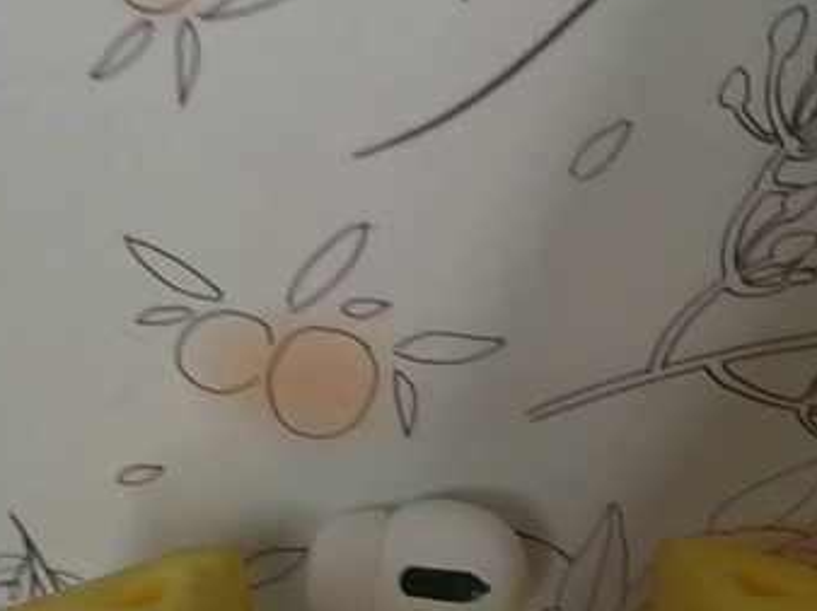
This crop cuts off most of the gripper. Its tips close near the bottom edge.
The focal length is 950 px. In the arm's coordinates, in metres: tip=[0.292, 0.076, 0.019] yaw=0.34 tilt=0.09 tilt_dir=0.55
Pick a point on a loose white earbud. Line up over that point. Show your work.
Loose white earbud: pixel (407, 578)
Going straight down, the gripper lands at: (451, 588)
Gap right in the picture ≈ -0.004 m
Gap up in the picture ≈ 0.003 m
Picture right, in the arm's axes = (cos(yaw), sin(yaw)) = (cos(0.34), sin(0.34)) = (0.943, 0.333)
Picture up, in the arm's axes = (-sin(yaw), cos(yaw)) = (-0.333, 0.943)
Move = gap right × picture right + gap up × picture up = -0.004 × (0.943, 0.333) + 0.003 × (-0.333, 0.943) = (-0.005, 0.001) m
New position = tip + move = (0.292, 0.076) + (-0.005, 0.001) = (0.287, 0.077) m
Distance to move = √((-0.005)² + 0.001²) = 0.005 m
Lined up before the move (within 0.02 m)? 0.005 < 0.02, so yes
